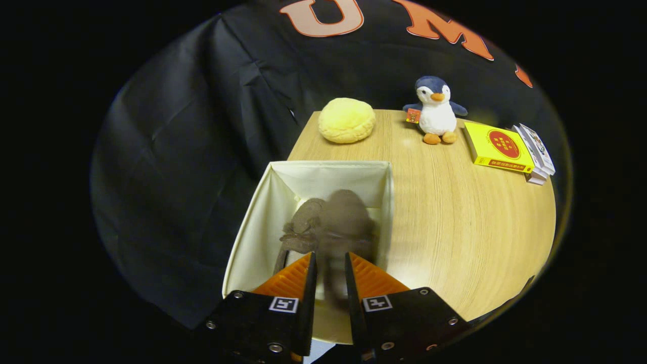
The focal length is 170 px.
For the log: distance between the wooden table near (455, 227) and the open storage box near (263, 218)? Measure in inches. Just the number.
15.6
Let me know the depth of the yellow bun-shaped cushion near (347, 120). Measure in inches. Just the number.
16.0
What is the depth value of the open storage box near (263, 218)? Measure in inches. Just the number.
10.4
